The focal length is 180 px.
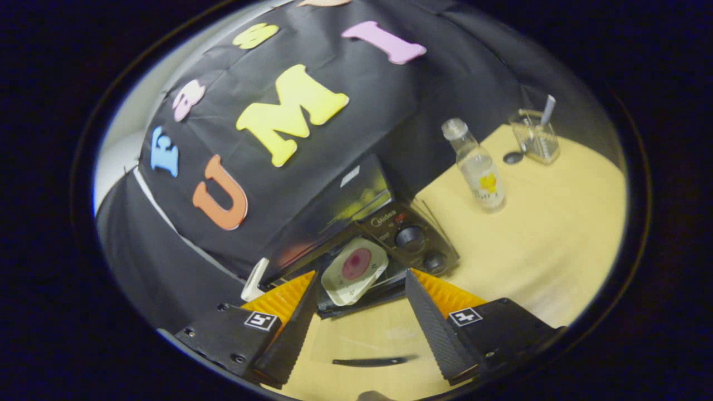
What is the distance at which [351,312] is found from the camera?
31.8 centimetres

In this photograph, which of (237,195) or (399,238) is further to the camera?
(237,195)

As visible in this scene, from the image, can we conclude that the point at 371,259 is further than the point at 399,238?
Yes

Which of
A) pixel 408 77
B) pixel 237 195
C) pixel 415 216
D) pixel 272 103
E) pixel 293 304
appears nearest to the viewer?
pixel 293 304

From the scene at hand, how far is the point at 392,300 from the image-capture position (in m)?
0.279

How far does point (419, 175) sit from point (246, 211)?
67.4 centimetres

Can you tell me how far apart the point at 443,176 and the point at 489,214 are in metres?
0.227

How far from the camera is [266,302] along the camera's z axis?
8.6 cm

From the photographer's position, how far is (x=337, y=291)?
0.892 feet

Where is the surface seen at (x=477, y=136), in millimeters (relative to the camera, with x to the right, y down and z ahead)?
(414, -269, 465)

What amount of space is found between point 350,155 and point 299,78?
355 mm

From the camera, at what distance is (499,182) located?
0.743ft

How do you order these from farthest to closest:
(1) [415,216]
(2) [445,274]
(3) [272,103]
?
(3) [272,103] > (2) [445,274] > (1) [415,216]

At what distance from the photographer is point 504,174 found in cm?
28.5

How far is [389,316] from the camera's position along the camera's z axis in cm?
25.4

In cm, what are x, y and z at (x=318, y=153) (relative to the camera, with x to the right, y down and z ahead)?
(-12.4, -18.9, 54.2)

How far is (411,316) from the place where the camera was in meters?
0.228

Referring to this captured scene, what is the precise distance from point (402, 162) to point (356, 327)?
1.742ft

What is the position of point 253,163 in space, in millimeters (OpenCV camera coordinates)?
(-365, -166, 531)

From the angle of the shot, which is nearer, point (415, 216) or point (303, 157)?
point (415, 216)

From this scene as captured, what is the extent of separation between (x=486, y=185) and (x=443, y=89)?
1.387ft

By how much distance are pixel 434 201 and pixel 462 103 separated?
39.6 centimetres

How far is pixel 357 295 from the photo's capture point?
0.807 feet
